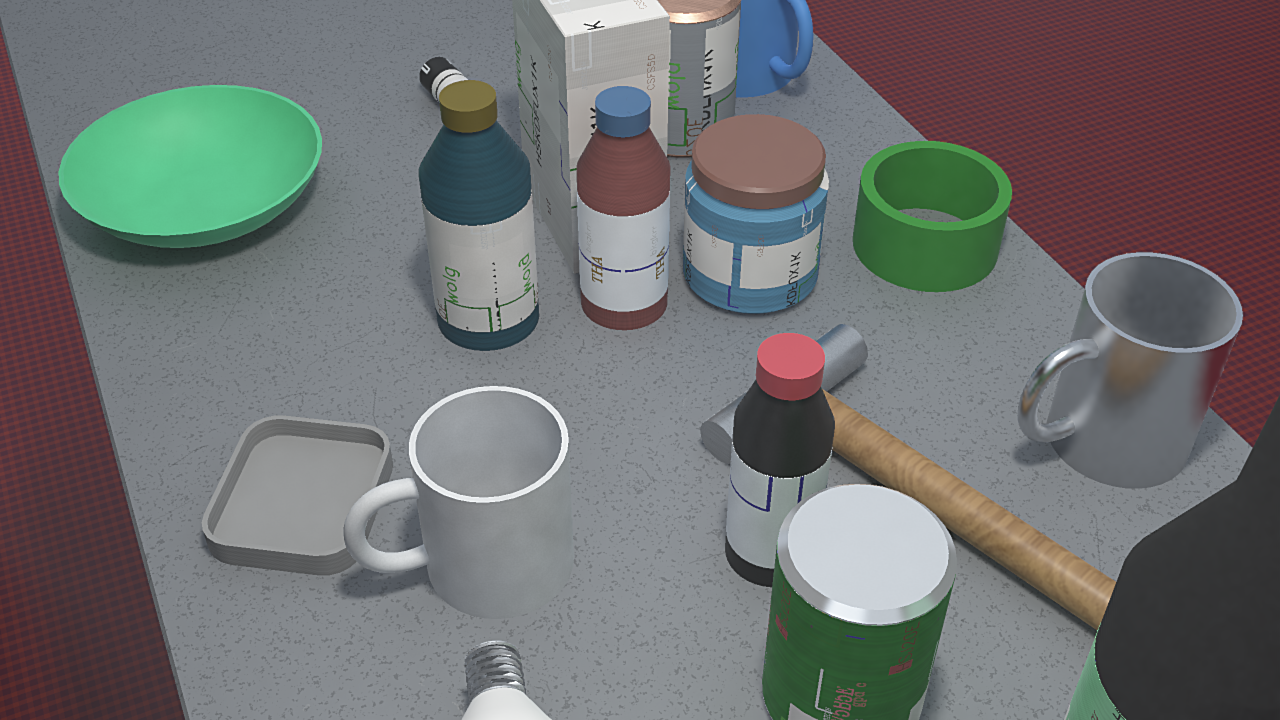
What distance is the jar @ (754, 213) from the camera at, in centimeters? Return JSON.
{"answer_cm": 80.0}
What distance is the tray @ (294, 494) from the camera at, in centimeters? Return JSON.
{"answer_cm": 74.6}
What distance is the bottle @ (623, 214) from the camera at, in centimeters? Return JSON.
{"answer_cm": 78.4}
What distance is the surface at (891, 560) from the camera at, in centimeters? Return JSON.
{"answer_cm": 58.0}
